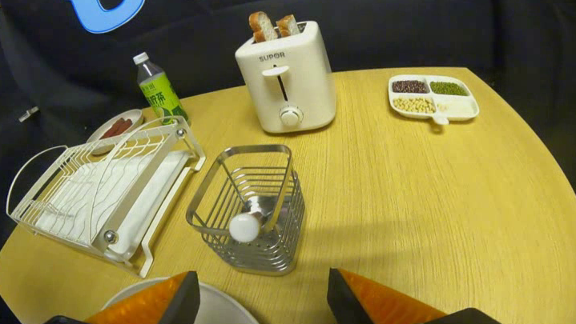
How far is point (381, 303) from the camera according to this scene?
3.80 inches

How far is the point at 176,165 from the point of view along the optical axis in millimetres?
392

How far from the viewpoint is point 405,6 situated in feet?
1.726

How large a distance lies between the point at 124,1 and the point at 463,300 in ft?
3.240

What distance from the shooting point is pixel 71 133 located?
83.9cm

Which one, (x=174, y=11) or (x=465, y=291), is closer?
(x=465, y=291)

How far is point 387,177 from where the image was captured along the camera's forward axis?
0.998ft

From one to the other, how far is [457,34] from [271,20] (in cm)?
53.8

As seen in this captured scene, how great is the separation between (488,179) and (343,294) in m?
0.272

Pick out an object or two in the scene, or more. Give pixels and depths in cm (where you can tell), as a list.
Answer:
- wire basket (248, 211)
- wooden table (426, 211): 25.0 cm
- dish rack (106, 192): 39.5 cm

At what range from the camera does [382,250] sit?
8.98 inches

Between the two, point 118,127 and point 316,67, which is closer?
point 316,67

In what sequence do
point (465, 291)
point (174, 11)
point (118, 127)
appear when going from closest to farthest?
point (465, 291) < point (174, 11) < point (118, 127)

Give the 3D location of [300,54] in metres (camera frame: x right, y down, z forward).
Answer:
(0.020, -0.166, 0.324)

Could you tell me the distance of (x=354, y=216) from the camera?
10.64 inches

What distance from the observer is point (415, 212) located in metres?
0.254

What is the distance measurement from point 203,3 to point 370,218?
69.0 centimetres

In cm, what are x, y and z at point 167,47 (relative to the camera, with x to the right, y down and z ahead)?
(-33.7, -38.8, 63.5)
